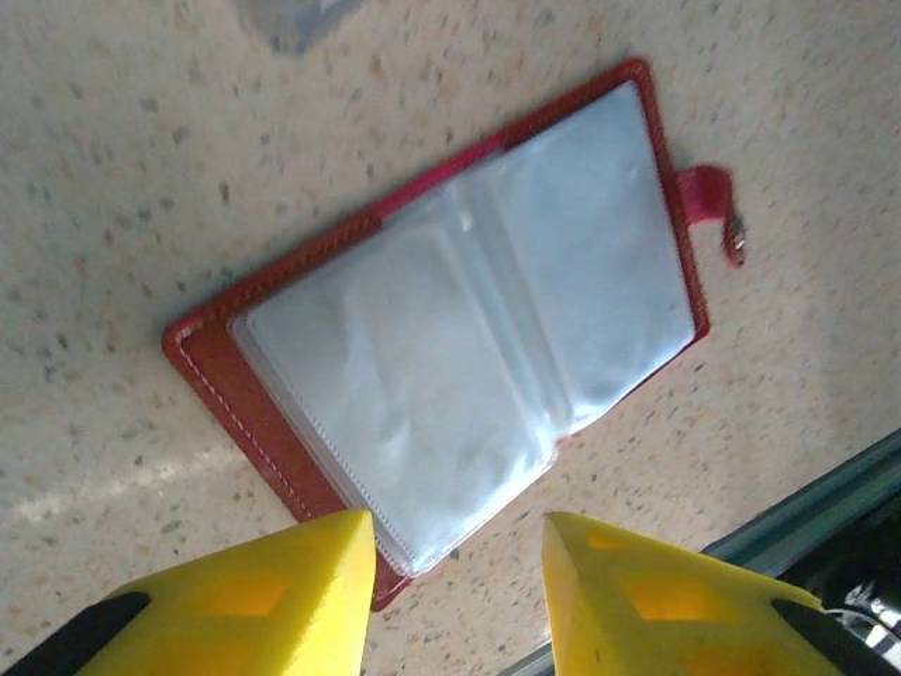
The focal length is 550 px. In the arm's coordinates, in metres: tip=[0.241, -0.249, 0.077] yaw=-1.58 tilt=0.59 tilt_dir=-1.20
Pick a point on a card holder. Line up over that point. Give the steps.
Card holder: pixel (465, 324)
Where the gripper would land: (342, 422)
Error right in the picture ≈ 0.036 m
Error up in the picture ≈ 0.021 m
Picture right, in the arm's axes = (cos(yaw), sin(yaw)) = (cos(-1.58), sin(-1.58)) = (-0.009, -1.000)
Picture up, in the arm's axes = (-sin(yaw), cos(yaw)) = (1.000, -0.009)
Move = error right × picture right + error up × picture up = 0.036 × (-0.009, -1.000) + 0.021 × (1.000, -0.009) = (0.021, -0.036) m
Target = tip + move = (0.241, -0.249) + (0.021, -0.036) = (0.262, -0.285) m
Distance to move = √(0.021² + (-0.036)²) = 0.042 m
Already lined up (within 0.02 m)? 0.042 ≥ 0.02, so no
